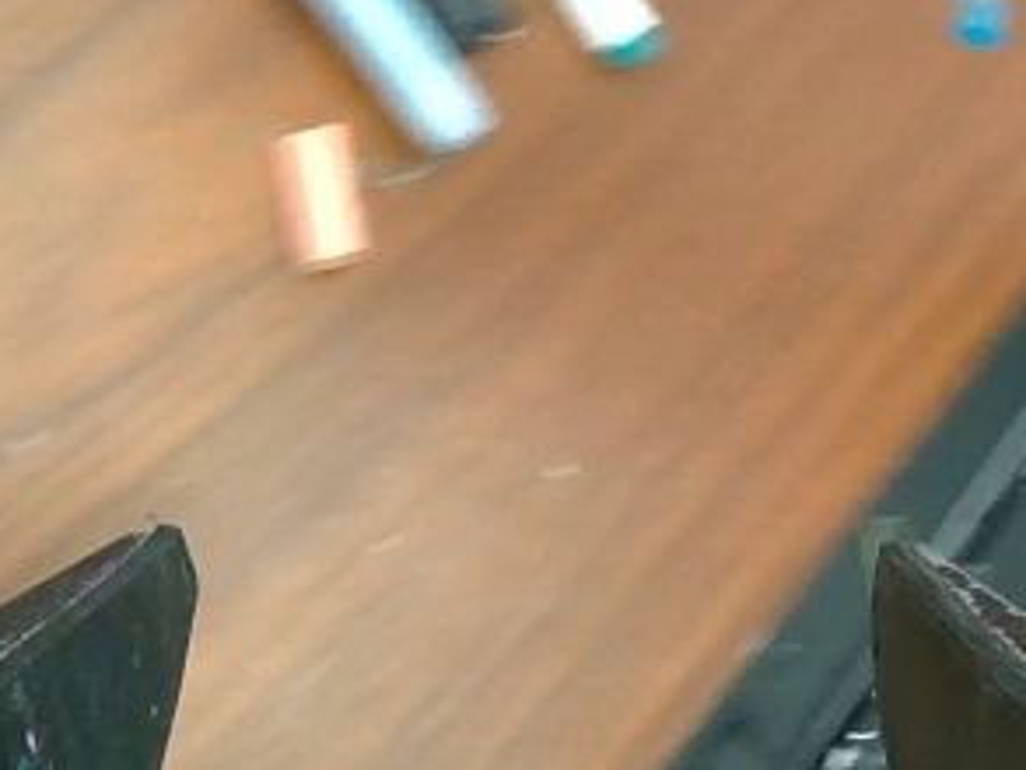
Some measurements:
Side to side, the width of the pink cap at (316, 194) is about 20 mm.
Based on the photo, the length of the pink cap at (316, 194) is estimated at 32 mm.
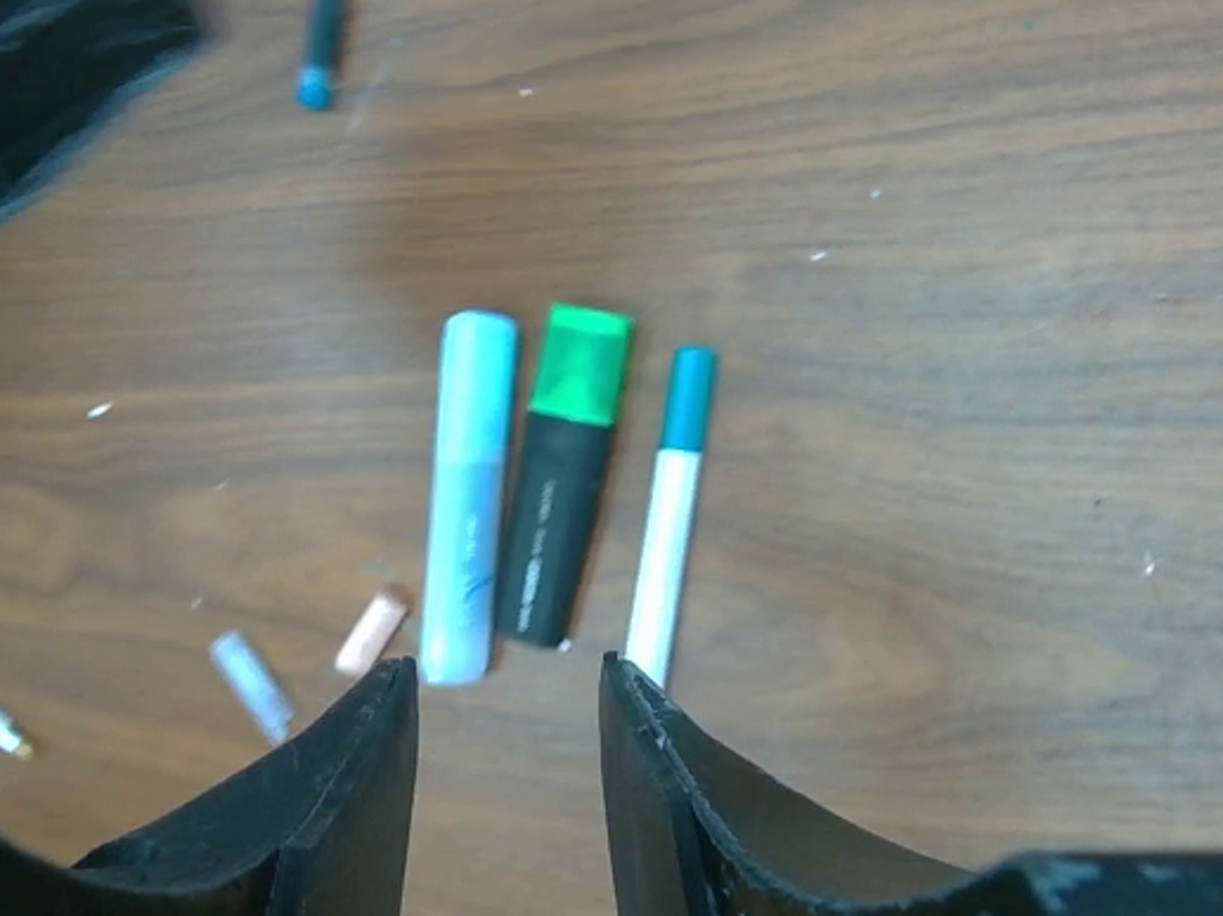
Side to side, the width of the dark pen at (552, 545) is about 26 mm.
